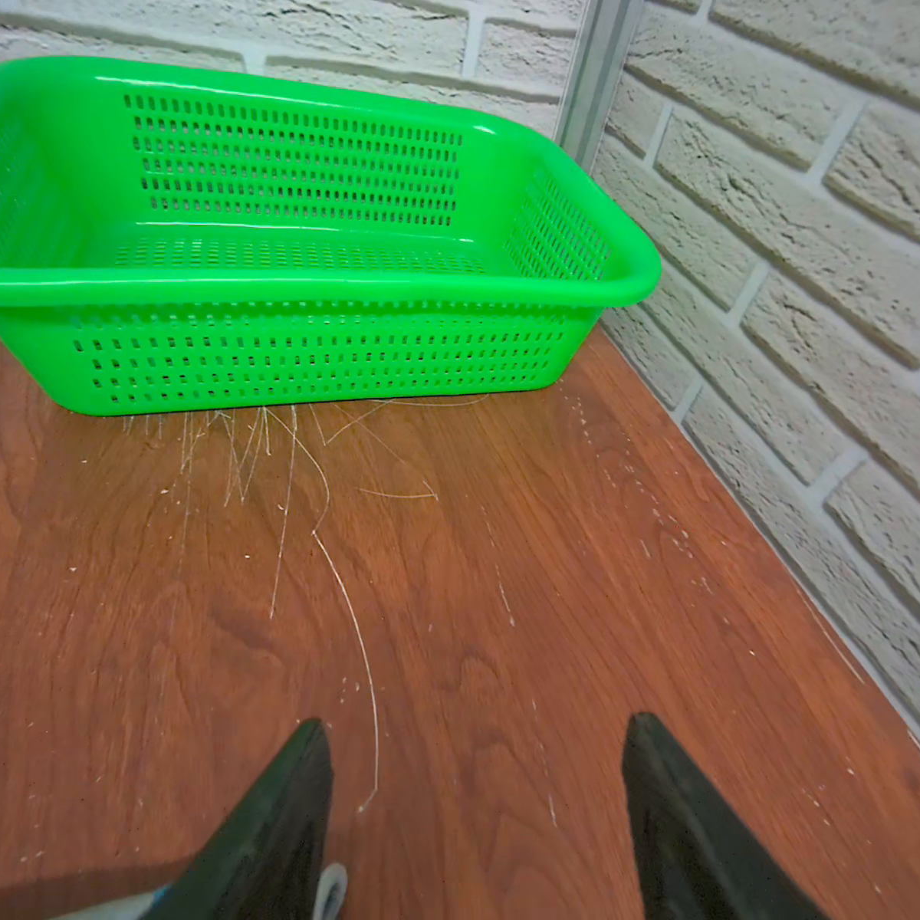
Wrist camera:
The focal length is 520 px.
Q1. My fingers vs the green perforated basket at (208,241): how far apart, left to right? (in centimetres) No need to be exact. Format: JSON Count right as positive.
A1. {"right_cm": -20}

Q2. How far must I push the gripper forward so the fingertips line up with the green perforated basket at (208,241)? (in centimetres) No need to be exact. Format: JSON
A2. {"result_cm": 36}

